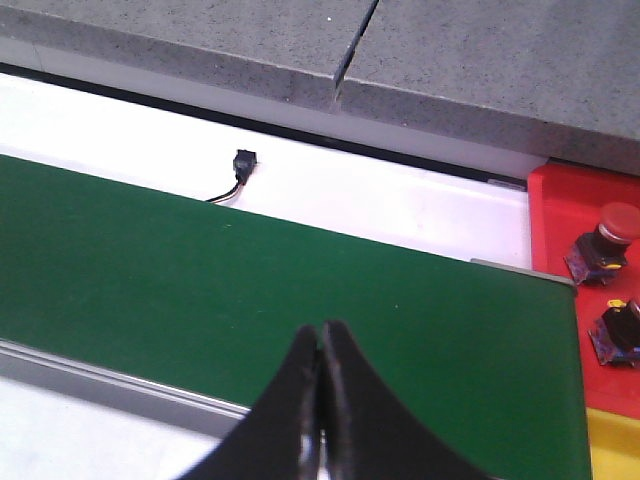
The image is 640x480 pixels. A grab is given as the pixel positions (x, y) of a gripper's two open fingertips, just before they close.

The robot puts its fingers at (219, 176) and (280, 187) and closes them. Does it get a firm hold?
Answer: No

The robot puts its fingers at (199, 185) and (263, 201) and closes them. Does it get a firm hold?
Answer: No

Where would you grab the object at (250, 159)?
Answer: [[215, 158], [276, 171]]

